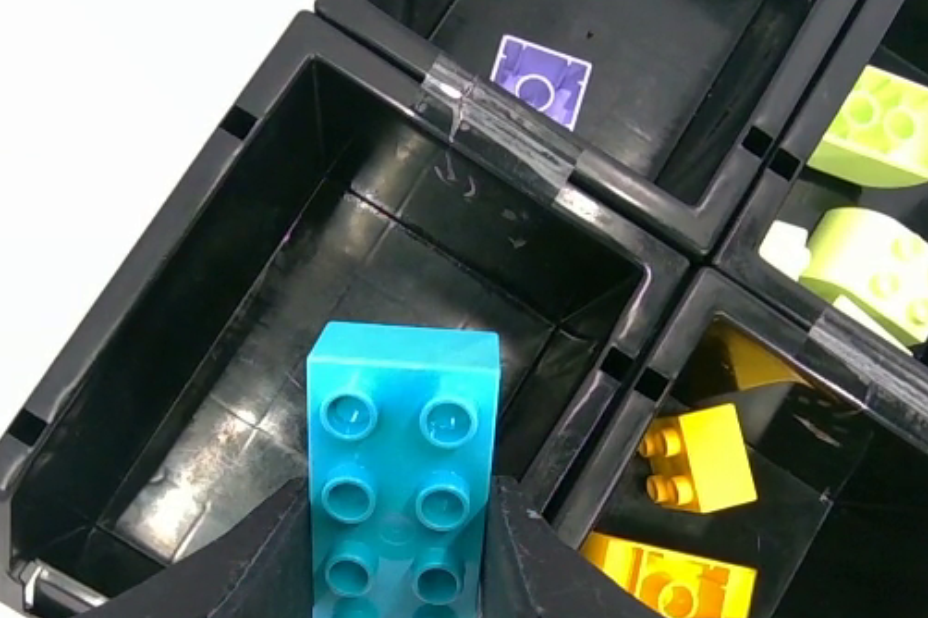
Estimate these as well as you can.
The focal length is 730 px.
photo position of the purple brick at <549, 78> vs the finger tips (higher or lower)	higher
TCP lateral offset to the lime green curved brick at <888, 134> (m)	0.169 right
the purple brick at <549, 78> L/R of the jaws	right
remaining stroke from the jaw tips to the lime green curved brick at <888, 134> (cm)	15.3
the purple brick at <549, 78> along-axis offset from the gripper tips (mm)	156
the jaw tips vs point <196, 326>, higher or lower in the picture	lower
